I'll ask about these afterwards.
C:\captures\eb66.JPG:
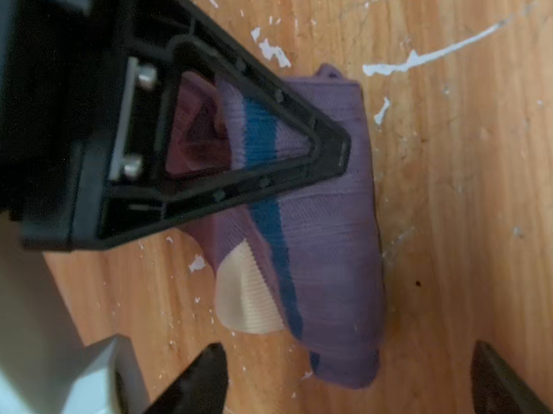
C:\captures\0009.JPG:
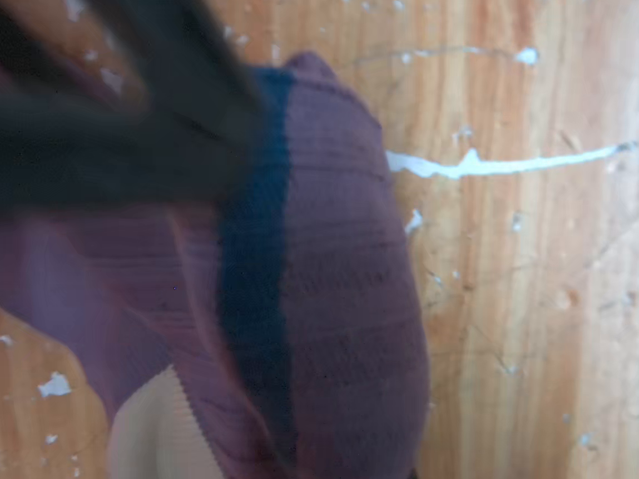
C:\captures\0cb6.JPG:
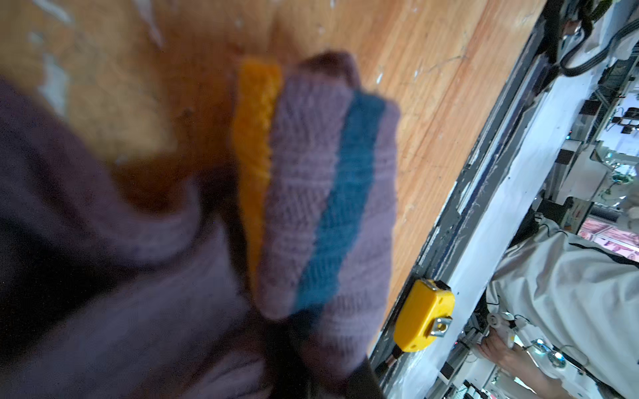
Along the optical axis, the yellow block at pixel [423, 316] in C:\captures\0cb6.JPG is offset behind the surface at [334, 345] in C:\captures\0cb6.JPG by 123 mm.
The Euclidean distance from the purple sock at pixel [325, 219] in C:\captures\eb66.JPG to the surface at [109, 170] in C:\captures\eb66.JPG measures 64 mm.
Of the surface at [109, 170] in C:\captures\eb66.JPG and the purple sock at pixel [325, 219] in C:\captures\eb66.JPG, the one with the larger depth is the purple sock at pixel [325, 219] in C:\captures\eb66.JPG.
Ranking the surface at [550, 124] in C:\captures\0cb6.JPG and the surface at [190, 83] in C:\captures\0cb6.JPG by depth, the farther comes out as the surface at [550, 124] in C:\captures\0cb6.JPG.
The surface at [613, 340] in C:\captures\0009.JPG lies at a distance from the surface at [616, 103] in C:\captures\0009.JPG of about 48 mm.
